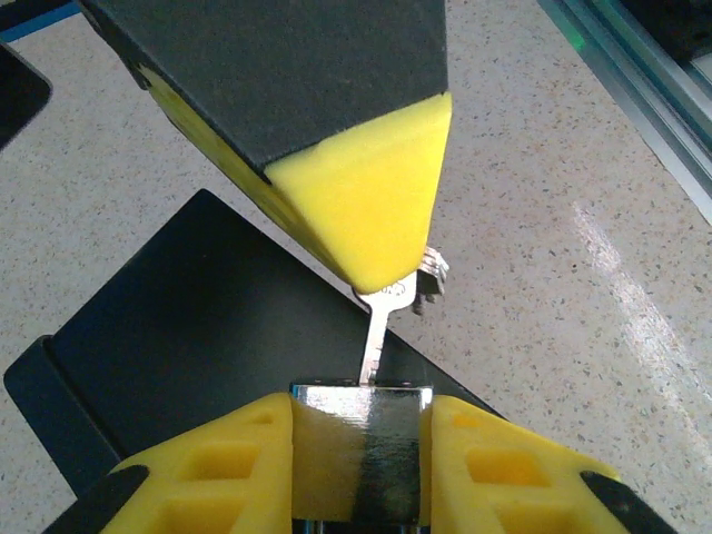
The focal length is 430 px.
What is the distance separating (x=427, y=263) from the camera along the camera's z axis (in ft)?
0.345

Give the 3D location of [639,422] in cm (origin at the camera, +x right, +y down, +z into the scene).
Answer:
(16.2, 8.9, 24.5)

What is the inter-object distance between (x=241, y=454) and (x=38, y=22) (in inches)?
26.70

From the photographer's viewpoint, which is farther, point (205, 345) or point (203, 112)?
point (205, 345)

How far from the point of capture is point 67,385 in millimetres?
122

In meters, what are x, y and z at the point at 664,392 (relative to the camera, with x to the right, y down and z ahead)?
(0.178, 0.073, 0.247)

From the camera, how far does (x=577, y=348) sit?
0.265m

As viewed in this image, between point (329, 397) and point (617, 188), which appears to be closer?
point (329, 397)

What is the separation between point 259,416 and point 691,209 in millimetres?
319

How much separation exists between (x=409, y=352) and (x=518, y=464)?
4.3 centimetres

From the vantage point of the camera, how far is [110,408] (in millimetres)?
117

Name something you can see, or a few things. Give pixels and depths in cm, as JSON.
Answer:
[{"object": "key", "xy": [381, 329], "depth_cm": 9.4}, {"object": "padlock", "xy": [366, 451], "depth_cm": 8.3}]

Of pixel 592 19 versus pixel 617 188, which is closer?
pixel 617 188

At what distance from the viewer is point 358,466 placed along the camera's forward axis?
8.2 cm

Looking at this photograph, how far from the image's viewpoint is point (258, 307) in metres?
0.122

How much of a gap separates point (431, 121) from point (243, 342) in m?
0.077

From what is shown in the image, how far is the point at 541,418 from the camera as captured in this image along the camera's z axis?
0.255 m

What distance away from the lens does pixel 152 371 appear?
0.393ft
